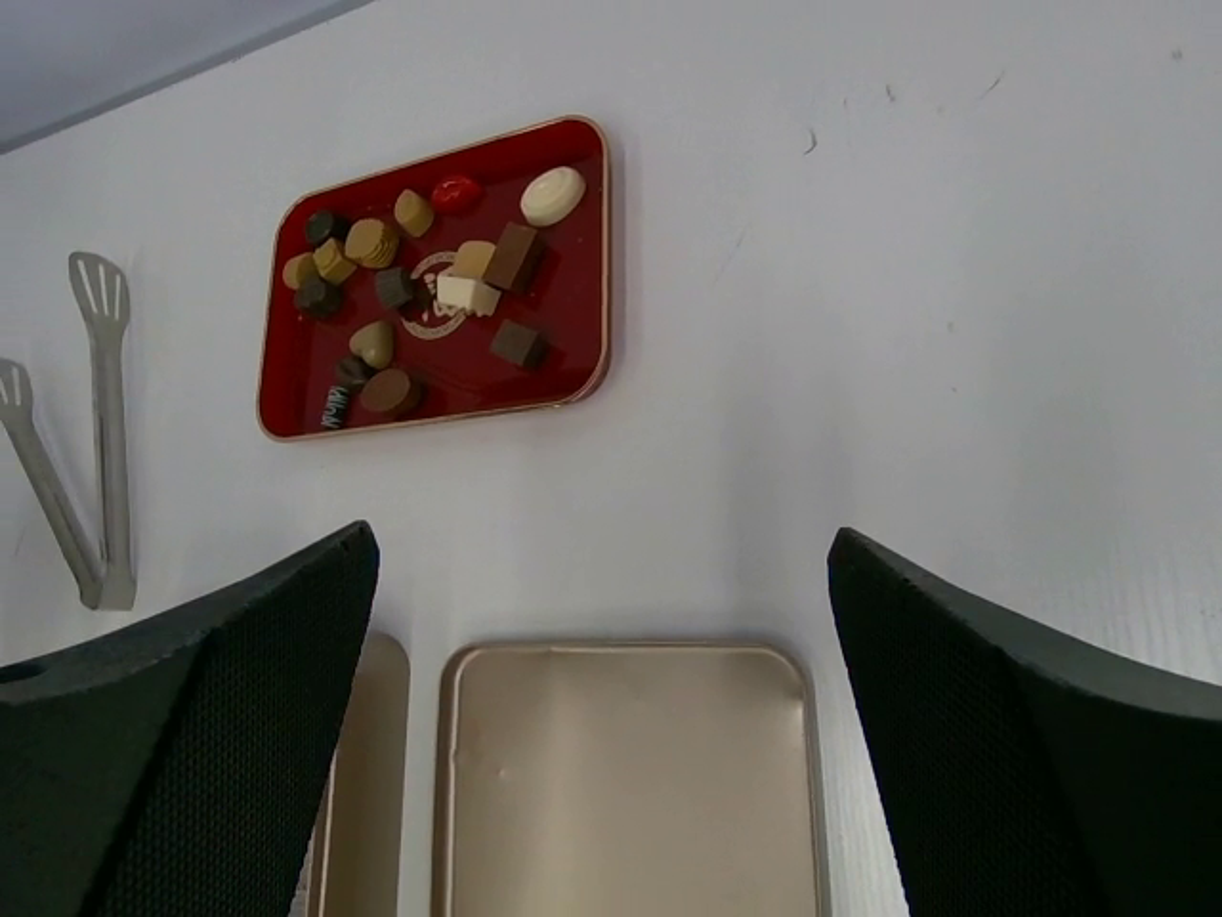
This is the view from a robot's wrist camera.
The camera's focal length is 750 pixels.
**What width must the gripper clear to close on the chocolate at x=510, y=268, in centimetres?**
2.5 centimetres

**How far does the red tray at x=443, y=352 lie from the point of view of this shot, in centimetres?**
43.5 centimetres

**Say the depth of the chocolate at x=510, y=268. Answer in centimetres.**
40.6 centimetres

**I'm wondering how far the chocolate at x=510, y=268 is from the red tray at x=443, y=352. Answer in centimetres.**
6.6 centimetres

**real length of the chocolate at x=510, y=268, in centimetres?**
3.8 centimetres

